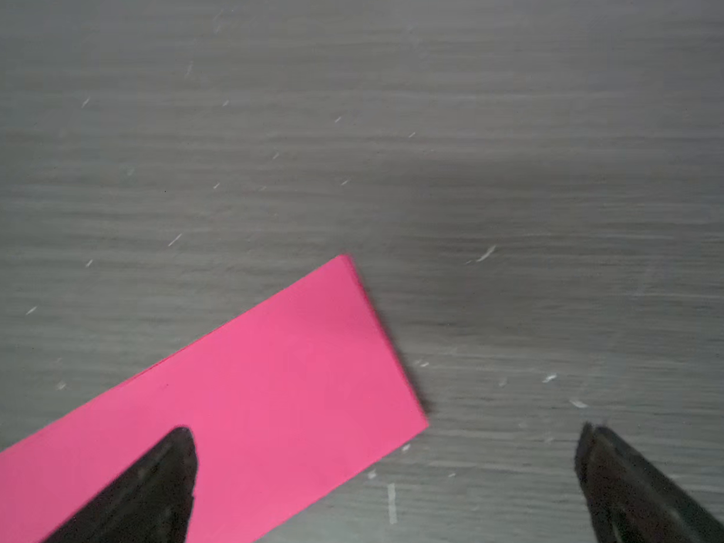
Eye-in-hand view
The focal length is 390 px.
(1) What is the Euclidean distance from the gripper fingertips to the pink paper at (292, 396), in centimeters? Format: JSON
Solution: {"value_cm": 14.9}
